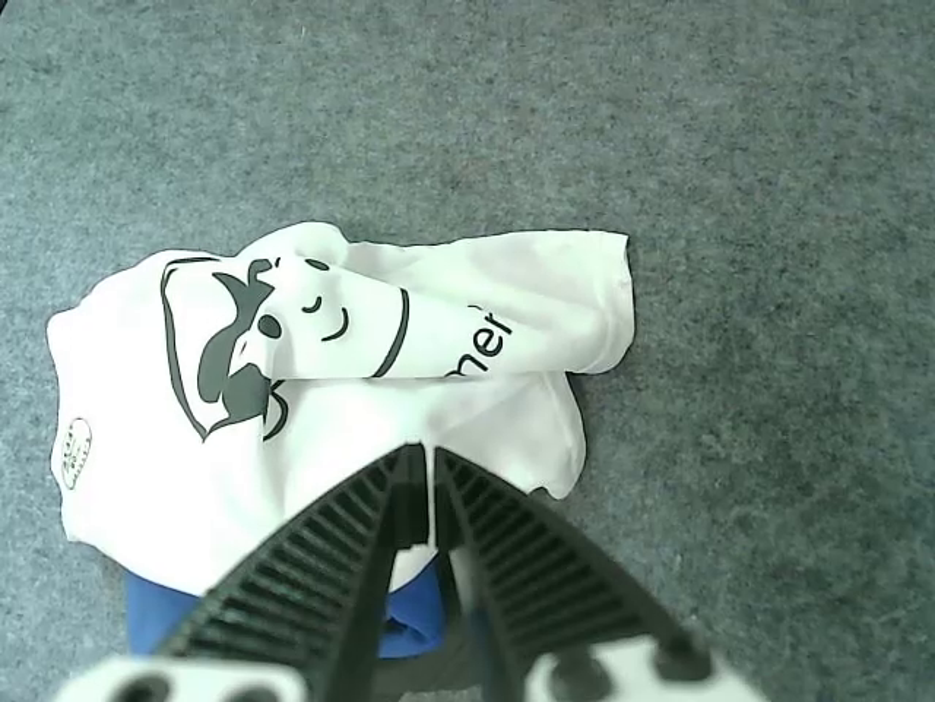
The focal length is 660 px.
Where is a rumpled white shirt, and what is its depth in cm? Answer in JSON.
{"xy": [338, 367], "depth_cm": 25.4}
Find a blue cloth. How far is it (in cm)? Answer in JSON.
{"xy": [154, 603], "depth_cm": 28.3}
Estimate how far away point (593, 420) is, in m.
0.304
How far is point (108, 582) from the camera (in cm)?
31.6
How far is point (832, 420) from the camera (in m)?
0.295
